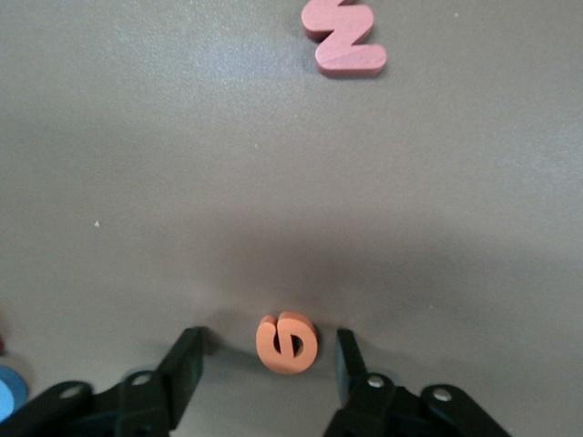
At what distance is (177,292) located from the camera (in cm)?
15.3

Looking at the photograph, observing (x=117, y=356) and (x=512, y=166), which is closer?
(x=512, y=166)

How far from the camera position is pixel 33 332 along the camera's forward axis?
0.523 ft

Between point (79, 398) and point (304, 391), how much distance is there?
0.090 metres

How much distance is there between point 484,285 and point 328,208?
0.072 metres

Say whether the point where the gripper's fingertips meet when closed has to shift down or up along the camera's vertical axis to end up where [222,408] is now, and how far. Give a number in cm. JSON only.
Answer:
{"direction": "down", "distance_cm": 2.7}

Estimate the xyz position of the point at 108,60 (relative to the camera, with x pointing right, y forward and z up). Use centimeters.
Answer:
(-7.3, 13.9, 6.3)

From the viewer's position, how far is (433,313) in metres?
0.148

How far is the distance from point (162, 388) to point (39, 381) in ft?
0.302

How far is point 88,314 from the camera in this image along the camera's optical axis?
0.157 meters

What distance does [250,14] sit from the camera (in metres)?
0.133

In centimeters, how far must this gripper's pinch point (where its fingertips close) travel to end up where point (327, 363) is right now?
2.7

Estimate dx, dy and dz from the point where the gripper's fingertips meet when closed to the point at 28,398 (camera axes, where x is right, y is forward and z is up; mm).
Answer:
(-114, 1, -24)

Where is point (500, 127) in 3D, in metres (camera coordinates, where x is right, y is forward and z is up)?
(0.080, 0.135, 0.036)

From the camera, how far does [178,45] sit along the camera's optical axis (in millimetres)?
136

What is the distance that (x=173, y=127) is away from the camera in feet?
0.464

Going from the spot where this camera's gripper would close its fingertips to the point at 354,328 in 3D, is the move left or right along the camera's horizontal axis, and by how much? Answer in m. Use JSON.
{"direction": "right", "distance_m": 0.037}

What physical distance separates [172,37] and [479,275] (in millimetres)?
156

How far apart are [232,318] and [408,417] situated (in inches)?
3.15

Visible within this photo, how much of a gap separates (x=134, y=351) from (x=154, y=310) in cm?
2.3

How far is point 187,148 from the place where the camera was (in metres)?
0.143

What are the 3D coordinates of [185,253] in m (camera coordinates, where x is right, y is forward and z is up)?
(-0.046, 0.150, -0.014)

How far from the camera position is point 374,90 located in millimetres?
135

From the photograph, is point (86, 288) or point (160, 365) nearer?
point (160, 365)

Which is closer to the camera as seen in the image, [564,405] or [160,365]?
[160,365]
